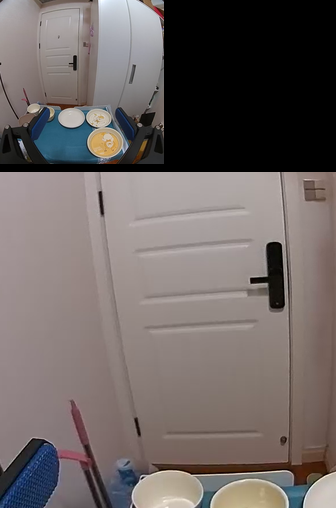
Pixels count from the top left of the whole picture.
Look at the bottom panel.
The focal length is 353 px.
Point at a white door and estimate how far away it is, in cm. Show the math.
Pixel: (192, 249)
Edge pixels: (109, 258), (286, 242)
Apparent size = √((286 − 109)² + (258 − 242)²) = 178 px
Real size ≈ 69.2 cm
Depth = focal length × real size / apparent size = 353 × 69.2 / 178 = 137.2 cm
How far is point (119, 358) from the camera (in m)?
1.48
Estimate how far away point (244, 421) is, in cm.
154.2
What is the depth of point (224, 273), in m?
1.33
